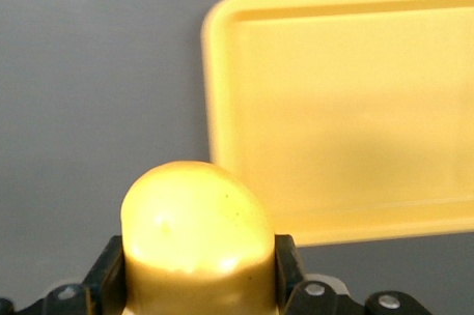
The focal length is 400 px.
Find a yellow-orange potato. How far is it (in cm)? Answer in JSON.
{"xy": [194, 252], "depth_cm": 13.5}
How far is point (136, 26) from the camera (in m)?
0.402
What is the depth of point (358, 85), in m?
0.423
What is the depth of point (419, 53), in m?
0.418
